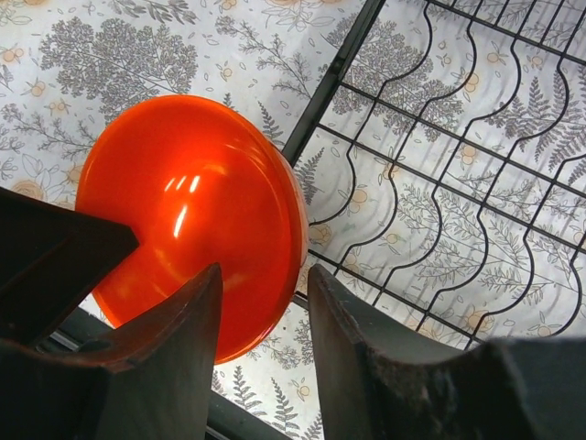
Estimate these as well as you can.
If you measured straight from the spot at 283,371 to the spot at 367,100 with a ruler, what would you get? 23.2 centimetres
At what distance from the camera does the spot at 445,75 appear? 33.3 centimetres
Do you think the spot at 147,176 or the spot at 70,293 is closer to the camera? the spot at 70,293
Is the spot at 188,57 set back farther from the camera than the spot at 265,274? yes
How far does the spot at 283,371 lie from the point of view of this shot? 31.7 centimetres
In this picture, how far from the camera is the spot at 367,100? 33.4 centimetres
